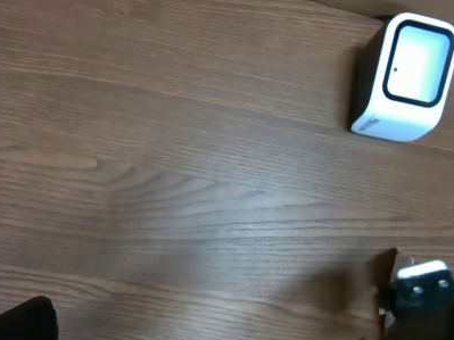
how far do the fingers have to go forward to get to the scanner @ (407, 77)
Give it in inches.
Answer: 13.4
Looking at the image, how far left or right of the fingertips is the scanner @ (407, 77) (inches)? Positive means right.
Answer: 7.0
